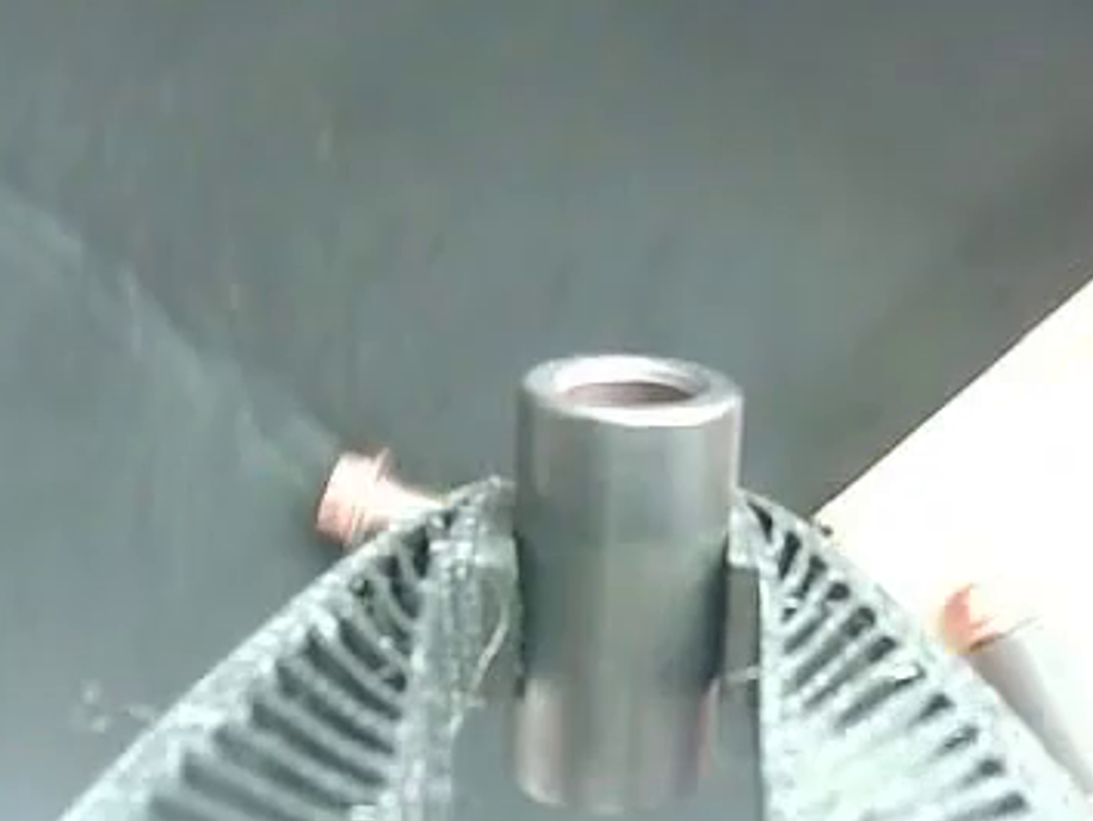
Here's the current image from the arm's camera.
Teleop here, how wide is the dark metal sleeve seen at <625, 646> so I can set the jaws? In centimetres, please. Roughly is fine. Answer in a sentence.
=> The estimated width of the dark metal sleeve seen at <625, 646> is 2 centimetres.
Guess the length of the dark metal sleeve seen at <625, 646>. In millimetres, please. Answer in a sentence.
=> Lengthwise, the dark metal sleeve seen at <625, 646> comes in at around 41 millimetres.
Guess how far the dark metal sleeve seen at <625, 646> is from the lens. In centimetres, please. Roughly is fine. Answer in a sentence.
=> Along the camera's viewing axis, the dark metal sleeve seen at <625, 646> is 12 centimetres out.
